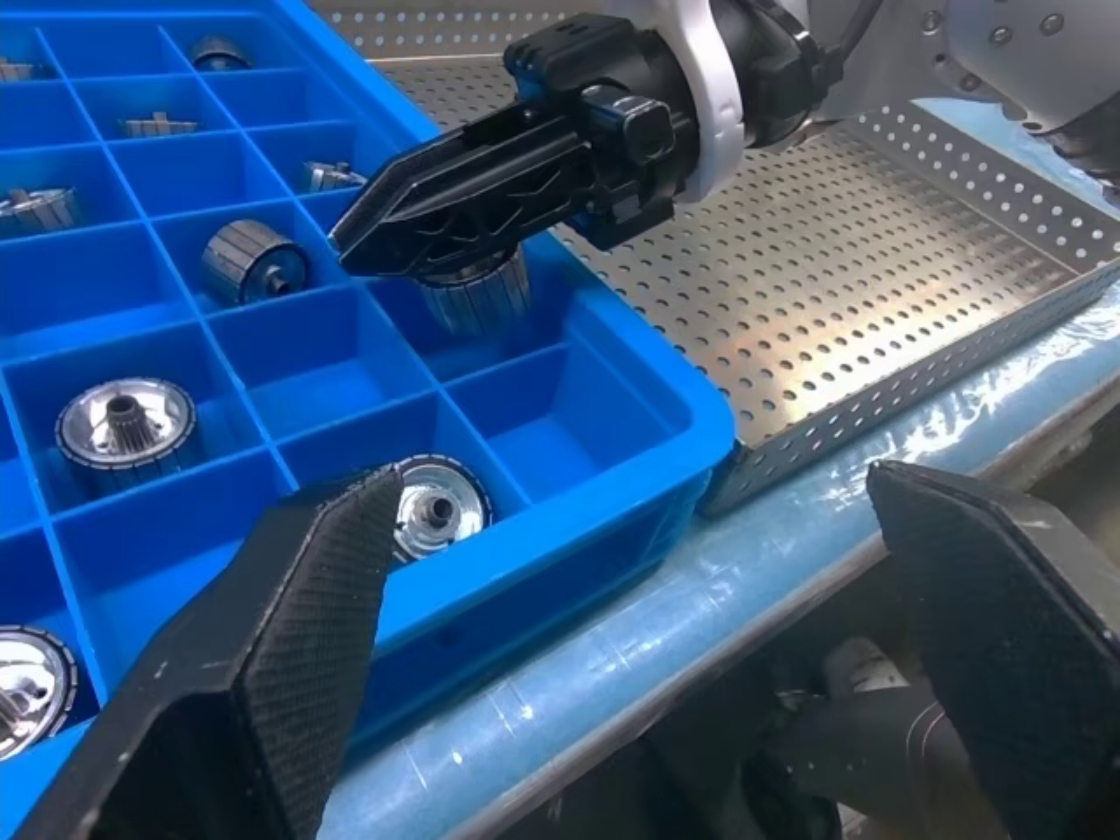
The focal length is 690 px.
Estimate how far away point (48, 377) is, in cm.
19.9
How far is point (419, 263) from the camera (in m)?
0.20
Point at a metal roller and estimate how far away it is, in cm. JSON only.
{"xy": [254, 263], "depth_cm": 24.5}
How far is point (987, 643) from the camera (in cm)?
7.4
